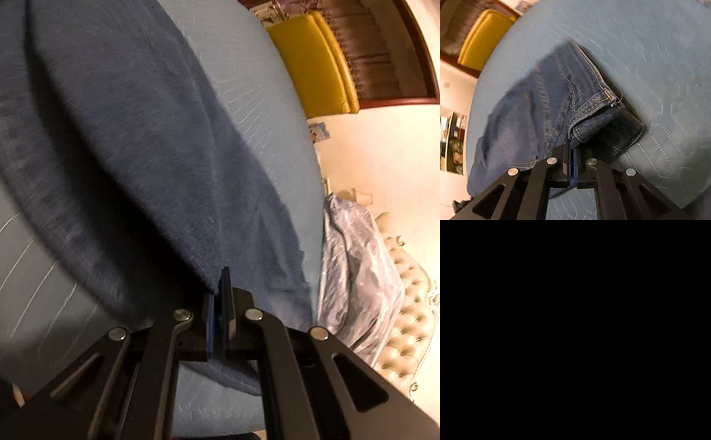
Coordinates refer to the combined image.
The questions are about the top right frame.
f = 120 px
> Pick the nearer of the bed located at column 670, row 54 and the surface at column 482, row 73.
I'd say the bed located at column 670, row 54.
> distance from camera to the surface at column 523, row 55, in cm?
About 41.1 centimeters.
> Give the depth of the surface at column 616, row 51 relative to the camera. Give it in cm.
Estimated at 18.1 centimeters.
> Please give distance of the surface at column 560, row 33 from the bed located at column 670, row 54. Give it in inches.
Around 11.4 inches, point to point.
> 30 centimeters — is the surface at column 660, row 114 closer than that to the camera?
yes
